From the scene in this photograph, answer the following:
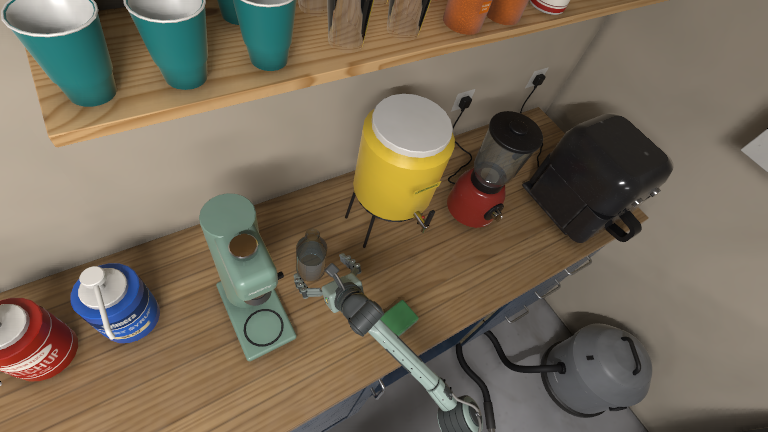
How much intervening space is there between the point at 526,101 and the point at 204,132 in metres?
1.223

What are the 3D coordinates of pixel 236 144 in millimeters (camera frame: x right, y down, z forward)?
(-367, -178, 1037)

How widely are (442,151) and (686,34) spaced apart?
974 millimetres

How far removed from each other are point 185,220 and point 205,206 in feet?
1.371

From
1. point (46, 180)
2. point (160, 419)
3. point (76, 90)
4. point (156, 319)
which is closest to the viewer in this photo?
point (76, 90)

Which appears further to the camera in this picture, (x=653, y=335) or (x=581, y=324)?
(x=581, y=324)

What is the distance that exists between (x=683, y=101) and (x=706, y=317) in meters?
0.810

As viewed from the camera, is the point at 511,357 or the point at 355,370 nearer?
the point at 355,370

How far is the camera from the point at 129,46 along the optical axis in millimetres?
624

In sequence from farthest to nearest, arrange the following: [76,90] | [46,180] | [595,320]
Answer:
[595,320] > [46,180] > [76,90]

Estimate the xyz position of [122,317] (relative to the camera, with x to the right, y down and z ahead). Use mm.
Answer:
(-560, 217, 892)

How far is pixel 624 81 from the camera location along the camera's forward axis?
1.514m

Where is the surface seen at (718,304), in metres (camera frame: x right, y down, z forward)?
(1.208, 0.320, 1.505)

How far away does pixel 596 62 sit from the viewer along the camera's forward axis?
1.578m

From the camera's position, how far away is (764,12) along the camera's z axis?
1.129 m

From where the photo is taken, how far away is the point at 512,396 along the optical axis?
197.6 centimetres

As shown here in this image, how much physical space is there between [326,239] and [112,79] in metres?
0.759

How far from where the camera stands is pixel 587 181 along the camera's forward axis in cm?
123.6

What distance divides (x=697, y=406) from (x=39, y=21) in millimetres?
2337

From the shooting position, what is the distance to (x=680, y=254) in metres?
1.560

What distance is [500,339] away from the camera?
2124 mm

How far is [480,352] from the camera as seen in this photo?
2068 millimetres
